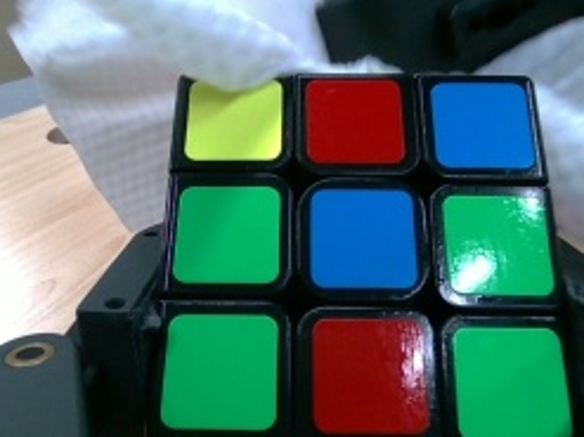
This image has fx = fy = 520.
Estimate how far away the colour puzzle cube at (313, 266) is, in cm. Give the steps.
Real span ~ 6.1 cm
Endpoints: (164, 266), (556, 266)
Apparent span = 556 - 164 = 392 px
Distance from the camera = focal length * real span / apparent span = 520 * 6.1 / 392 = 8.1 cm
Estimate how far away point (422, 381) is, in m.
0.074
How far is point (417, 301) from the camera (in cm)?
7.9
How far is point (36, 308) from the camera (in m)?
0.268
